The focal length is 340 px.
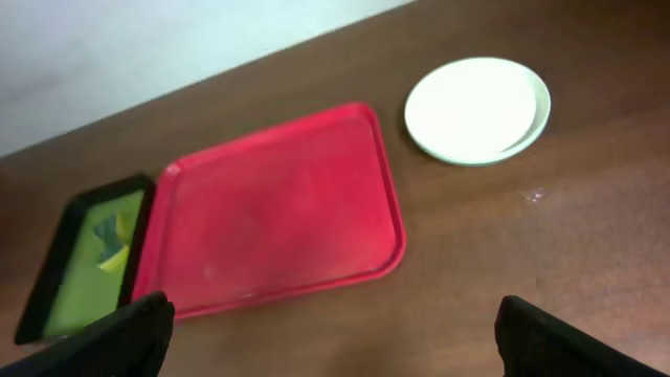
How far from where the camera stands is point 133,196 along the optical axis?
0.634 meters

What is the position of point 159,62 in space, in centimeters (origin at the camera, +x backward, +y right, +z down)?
(-74.6, -38.1, -27.6)

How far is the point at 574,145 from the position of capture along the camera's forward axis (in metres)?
0.422

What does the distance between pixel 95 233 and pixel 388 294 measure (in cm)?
54.3

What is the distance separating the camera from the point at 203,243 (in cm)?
52.7

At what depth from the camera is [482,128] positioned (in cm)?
46.9

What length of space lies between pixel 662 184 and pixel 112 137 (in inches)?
38.23

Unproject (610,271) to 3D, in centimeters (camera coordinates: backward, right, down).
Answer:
(-33.9, 28.1, 8.5)

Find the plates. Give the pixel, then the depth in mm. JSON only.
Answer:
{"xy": [476, 109], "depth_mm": 489}

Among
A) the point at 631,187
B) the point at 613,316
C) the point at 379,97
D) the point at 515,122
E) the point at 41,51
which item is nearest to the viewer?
the point at 613,316

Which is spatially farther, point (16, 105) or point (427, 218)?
point (16, 105)

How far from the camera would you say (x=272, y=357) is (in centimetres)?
40.1

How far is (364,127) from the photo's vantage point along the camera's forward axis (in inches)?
21.63

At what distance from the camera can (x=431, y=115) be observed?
0.506 metres

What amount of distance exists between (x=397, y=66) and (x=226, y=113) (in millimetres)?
347

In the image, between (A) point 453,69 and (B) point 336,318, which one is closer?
(B) point 336,318

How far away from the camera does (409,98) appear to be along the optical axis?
51.5cm

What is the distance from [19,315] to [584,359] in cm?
78.9
